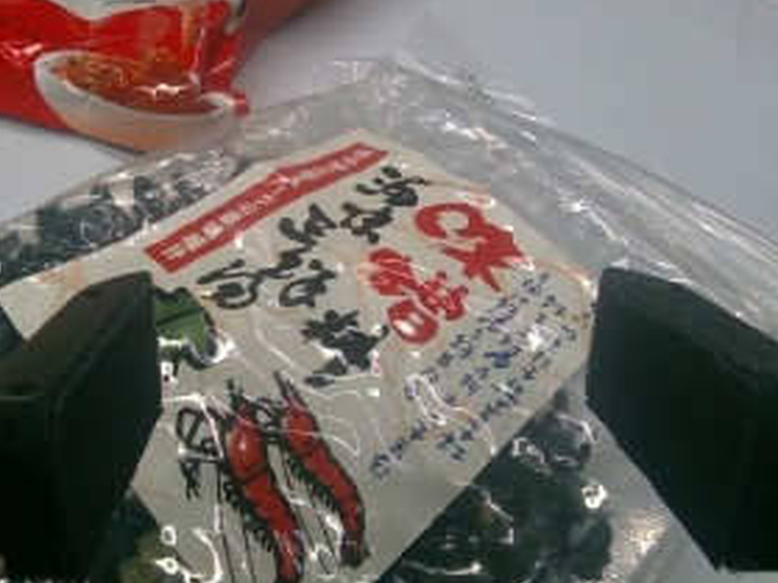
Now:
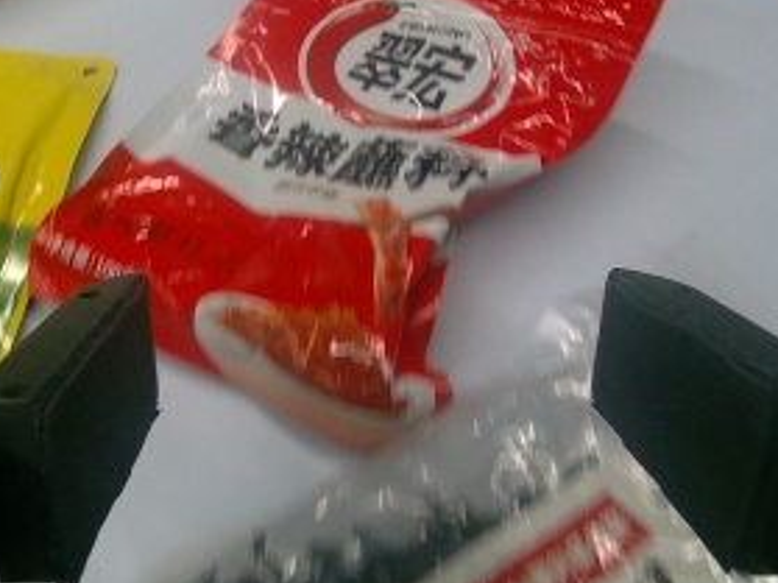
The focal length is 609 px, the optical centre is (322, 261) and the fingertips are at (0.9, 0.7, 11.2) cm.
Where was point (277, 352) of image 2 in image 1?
[106, 80]
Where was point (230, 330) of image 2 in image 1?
[65, 76]
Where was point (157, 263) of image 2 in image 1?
out of view
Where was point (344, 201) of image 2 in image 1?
[161, 2]
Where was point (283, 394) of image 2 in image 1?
[111, 122]
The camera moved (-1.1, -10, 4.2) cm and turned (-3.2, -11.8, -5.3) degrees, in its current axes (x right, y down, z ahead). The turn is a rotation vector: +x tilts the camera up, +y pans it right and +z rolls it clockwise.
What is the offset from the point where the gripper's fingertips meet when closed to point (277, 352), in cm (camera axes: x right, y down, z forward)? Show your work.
In image 1: (106, 80)
Lens distortion: small
Without the rotation = (106, 80) rotated by (3.2, 11.8, 5.3) degrees = (255, 39)
Parallax in y = 39 - 352 = -313 px
Pixels from centre = 39 - 261 = -222 px
Depth = (focal length * move down - pixels from centre * move ahead) / parallax = (609 * (-10) - (-222) * 4.2) / (-313) = (-6090 - (-932.4)) / (-313) = -5157.6 / (-313) = 16.5 cm
Right of the camera = (x - centre x) * depth / focal length = (277 - 322) * 16.5 / 609 = -1.2 cm
Down from the camera = (y - centre y) * depth / focal length = (352 - 261) * 16.5 / 609 = 2.5 cm
Offset = (right, down, depth) - fingertips = (-1.2, 2.5, 16.5) - (0.9, 0.7, 11.2) = (-2.1, 1.8, 5.3) cm
Would closing now pinch that exact spot? no
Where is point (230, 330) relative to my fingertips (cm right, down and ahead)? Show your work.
In image 1: (65, 76)
Lens distortion: small
Without the rotation = (65, 76) rotated by (3.2, 11.8, 5.3) degrees = (218, 34)
Parallax in y = 34 - 330 = -296 px
Pixels from centre = 34 - 261 = -227 px
Depth = (focal length * move down - pixels from centre * move ahead) / parallax = (609 * (-10) - (-227) * 4.2) / (-296) = (-6090 - (-953.4)) / (-296) = -5136.6 / (-296) = 17.4 cm
Right of the camera = (x - centre x) * depth / focal length = (230 - 322) * 17.4 / 609 = -2.6 cm
Down from the camera = (y - centre y) * depth / focal length = (330 - 261) * 17.4 / 609 = 2.0 cm
Offset = (right, down, depth) - fingertips = (-2.6, 2.0, 17.4) - (0.9, 0.7, 11.2) = (-3.5, 1.3, 6.2) cm
Would closing now pinch that exact spot? no
